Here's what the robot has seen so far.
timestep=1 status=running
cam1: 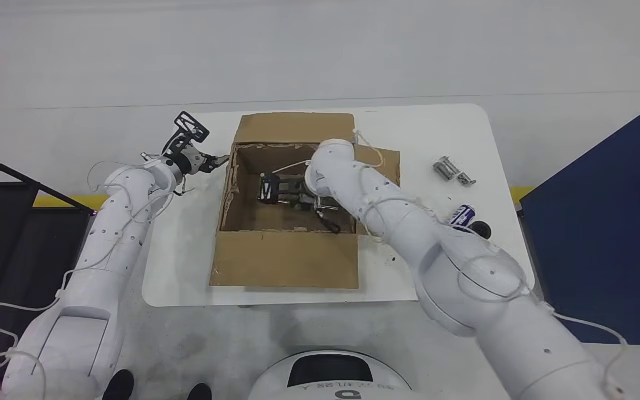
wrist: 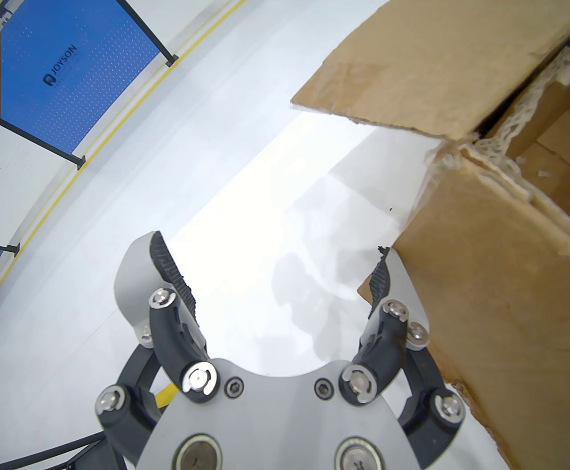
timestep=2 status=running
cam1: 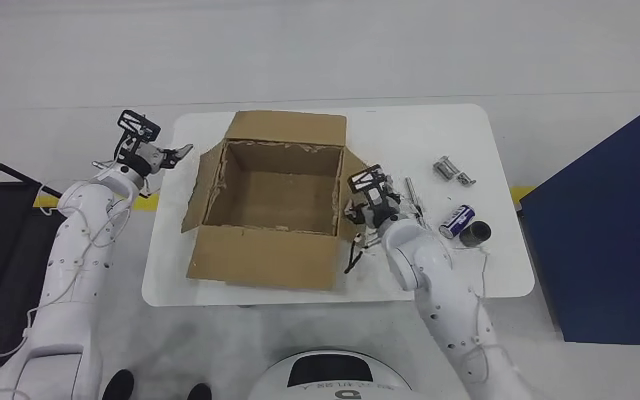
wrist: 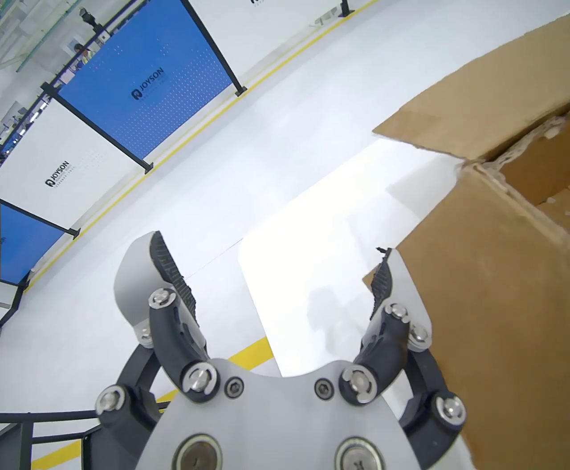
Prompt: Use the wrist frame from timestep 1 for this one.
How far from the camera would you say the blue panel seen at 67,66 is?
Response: 1.59 m

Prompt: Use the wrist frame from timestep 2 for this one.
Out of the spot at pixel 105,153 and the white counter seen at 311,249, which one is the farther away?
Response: The spot at pixel 105,153

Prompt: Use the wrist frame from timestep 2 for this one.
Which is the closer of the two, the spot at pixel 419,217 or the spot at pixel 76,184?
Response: The spot at pixel 419,217

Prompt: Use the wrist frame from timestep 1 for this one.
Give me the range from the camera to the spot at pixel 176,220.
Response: 1.35 m

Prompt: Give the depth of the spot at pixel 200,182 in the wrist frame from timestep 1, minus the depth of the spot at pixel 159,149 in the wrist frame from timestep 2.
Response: -1.06 m

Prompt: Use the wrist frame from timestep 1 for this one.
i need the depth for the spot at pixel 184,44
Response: 1.96 m

